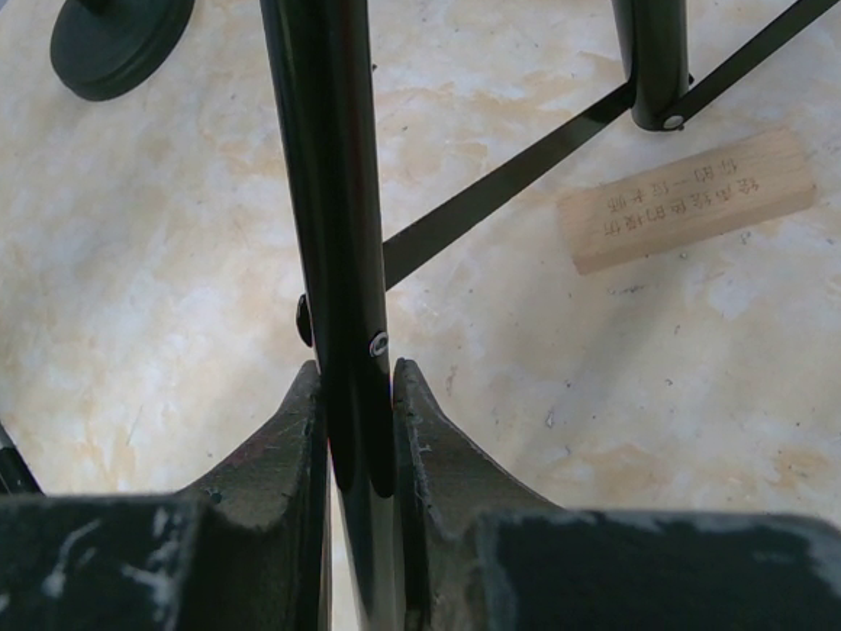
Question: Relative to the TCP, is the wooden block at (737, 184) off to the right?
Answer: yes

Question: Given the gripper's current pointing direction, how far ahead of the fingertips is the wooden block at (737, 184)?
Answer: 0.071 m ahead.

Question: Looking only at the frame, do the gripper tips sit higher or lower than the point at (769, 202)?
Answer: The gripper tips are lower in the frame.

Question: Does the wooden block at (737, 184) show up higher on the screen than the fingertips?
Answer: Yes.

